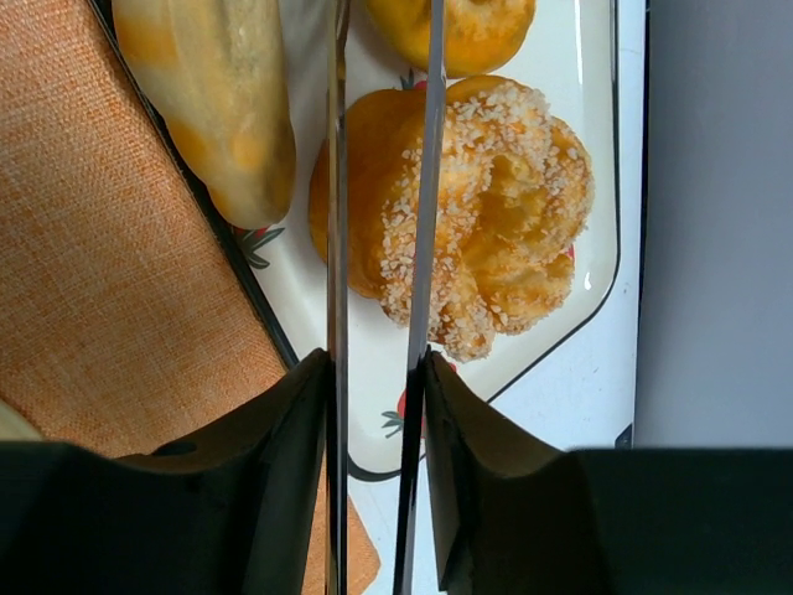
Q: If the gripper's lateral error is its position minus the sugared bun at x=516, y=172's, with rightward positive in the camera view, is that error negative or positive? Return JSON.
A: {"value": "negative"}
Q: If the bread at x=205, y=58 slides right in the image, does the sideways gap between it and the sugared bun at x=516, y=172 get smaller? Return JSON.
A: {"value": "yes"}
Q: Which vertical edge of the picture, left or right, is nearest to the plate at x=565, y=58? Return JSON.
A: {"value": "right"}
